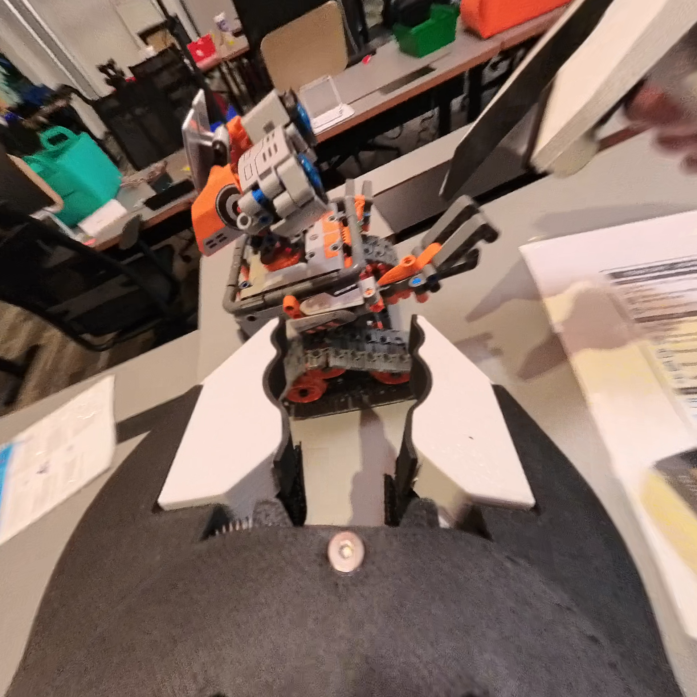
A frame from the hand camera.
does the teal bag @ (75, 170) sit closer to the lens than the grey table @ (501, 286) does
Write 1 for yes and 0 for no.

0

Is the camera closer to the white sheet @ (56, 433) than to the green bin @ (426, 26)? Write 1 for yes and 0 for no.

1

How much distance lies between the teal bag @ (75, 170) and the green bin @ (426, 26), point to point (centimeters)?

About 183.1 cm

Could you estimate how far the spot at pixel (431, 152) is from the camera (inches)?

About 16.7 in

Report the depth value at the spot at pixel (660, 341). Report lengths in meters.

About 0.206 m

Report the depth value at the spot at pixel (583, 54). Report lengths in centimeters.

About 8.6 cm

